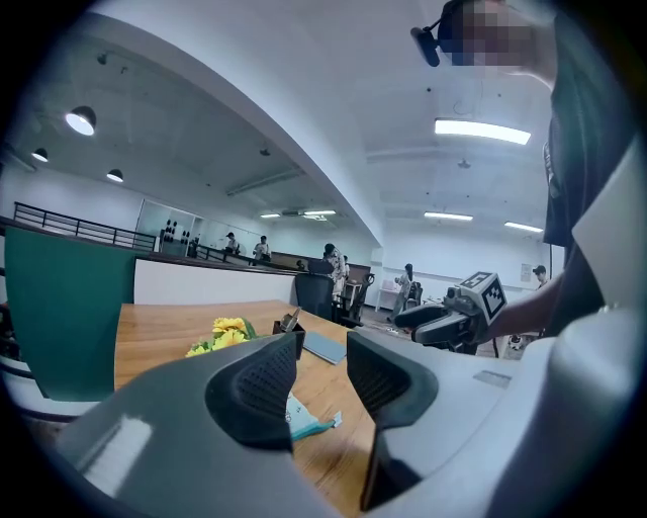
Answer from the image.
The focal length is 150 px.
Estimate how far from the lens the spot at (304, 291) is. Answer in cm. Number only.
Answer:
137.5
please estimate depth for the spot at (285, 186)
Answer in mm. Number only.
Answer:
4070
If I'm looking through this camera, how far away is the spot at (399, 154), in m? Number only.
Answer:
2.401
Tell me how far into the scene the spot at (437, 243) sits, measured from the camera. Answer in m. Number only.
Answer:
4.090
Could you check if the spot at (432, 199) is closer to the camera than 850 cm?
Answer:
Yes
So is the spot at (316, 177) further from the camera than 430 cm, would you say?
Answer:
No
